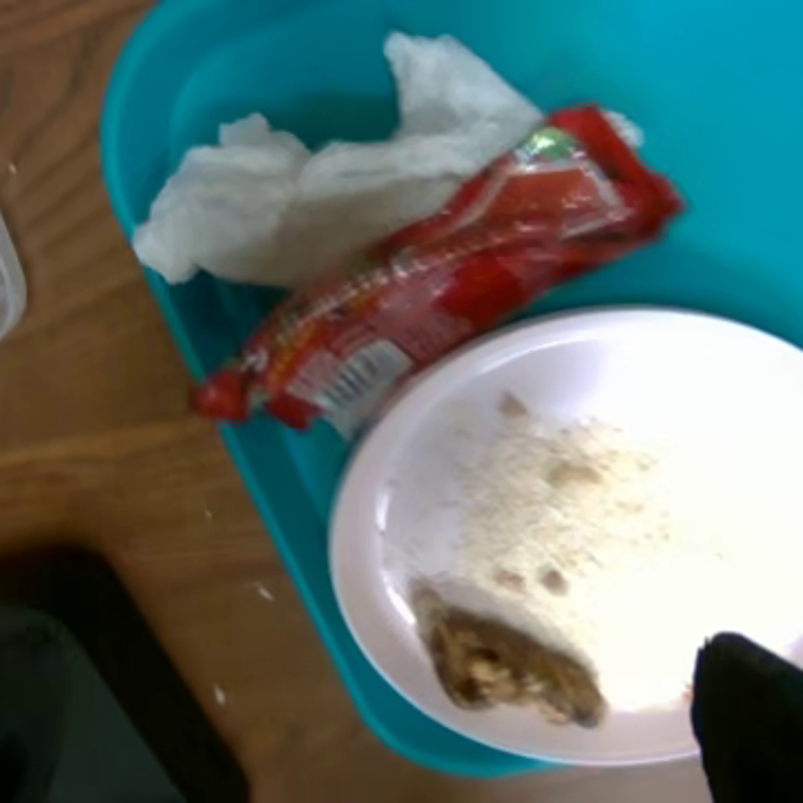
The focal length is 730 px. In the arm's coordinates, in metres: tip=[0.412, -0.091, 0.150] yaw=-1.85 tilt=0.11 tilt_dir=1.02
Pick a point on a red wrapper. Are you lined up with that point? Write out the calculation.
Red wrapper: pixel (565, 204)
Spot straight below the gripper: (432, 338)
Offset right in the image ~ 0.033 m
Offset up in the image ~ 0.041 m
Image right, in the arm's axes = (cos(yaw), sin(yaw)) = (cos(-1.85), sin(-1.85)) = (-0.276, -0.961)
Image up, in the arm's axes = (-sin(yaw), cos(yaw)) = (0.961, -0.276)
Move = offset right * image right + offset up * image up = 0.033 * (-0.276, -0.961) + 0.041 * (0.961, -0.276) = (0.030, -0.043) m
New position = tip + move = (0.412, -0.091) + (0.030, -0.043) = (0.442, -0.134) m
Distance to move = sqrt(0.030**2 + (-0.043)**2) = 0.052 m
Lined up (within 0.02 m)? 0.052 >= 0.02, so no
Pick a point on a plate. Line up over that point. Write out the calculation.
Plate: pixel (777, 494)
Spot straight below the gripper: (432, 338)
Offset right in the image ~ 0.115 m
Offset up in the image ~ -0.053 m
Image right, in the arm's axes = (cos(yaw), sin(yaw)) = (cos(-1.85), sin(-1.85)) = (-0.276, -0.961)
Image up, in the arm's axes = (-sin(yaw), cos(yaw)) = (0.961, -0.276)
Move = offset right * image right + offset up * image up = 0.115 * (-0.276, -0.961) + (-0.053) * (0.961, -0.276) = (-0.083, -0.096) m
New position = tip + move = (0.412, -0.091) + (-0.083, -0.096) = (0.329, -0.187) m
Distance to move = sqrt((-0.083)**2 + (-0.096)**2) = 0.127 m
Lined up before moving (within 0.02 m)? 0.127 >= 0.02, so no
